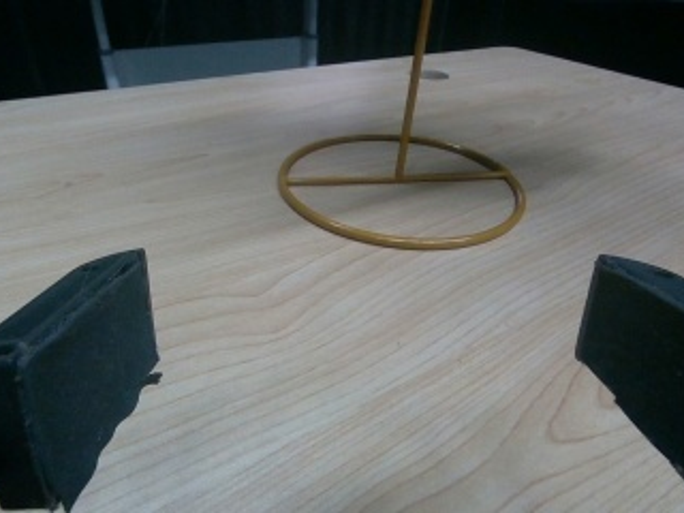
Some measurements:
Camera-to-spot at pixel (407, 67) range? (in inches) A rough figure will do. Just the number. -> 23
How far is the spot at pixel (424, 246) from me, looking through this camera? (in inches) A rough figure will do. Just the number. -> 10
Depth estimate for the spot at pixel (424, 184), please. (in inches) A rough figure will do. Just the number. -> 12
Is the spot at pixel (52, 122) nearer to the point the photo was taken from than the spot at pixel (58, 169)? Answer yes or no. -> no
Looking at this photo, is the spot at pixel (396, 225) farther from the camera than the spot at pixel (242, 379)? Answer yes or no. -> yes
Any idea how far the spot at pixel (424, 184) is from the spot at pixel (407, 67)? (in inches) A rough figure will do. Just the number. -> 13
